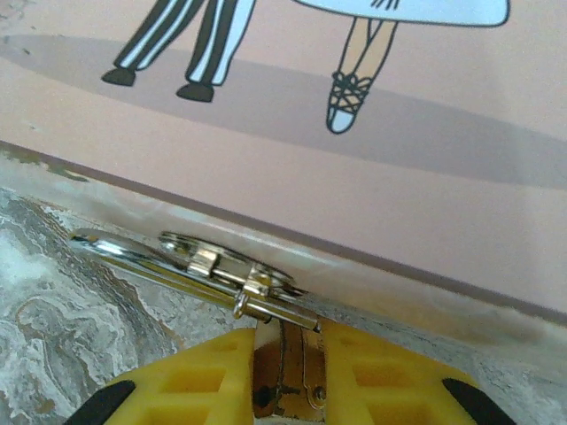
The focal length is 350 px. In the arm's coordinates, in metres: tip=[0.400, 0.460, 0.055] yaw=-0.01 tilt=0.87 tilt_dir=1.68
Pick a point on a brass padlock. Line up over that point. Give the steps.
Brass padlock: at (288, 385)
Spot straight below the gripper: (288, 343)
Offset right in the picture ≈ 0.002 m
Offset up in the picture ≈ -0.009 m
Picture right, in the arm's axes = (cos(yaw), sin(yaw)) = (cos(-0.01), sin(-0.01)) = (1.000, -0.010)
Picture up, in the arm's axes = (-sin(yaw), cos(yaw)) = (0.010, 1.000)
Move = offset right × picture right + offset up × picture up = 0.002 × (1.000, -0.010) + (-0.009) × (0.010, 1.000) = (0.002, -0.009) m
Goal = tip + move = (0.400, 0.460) + (0.002, -0.009) = (0.402, 0.451) m
Length of the move = √(0.002² + (-0.009)²) = 0.009 m
Lined up to begin with (within 0.02 m)? 0.009 < 0.02, so yes
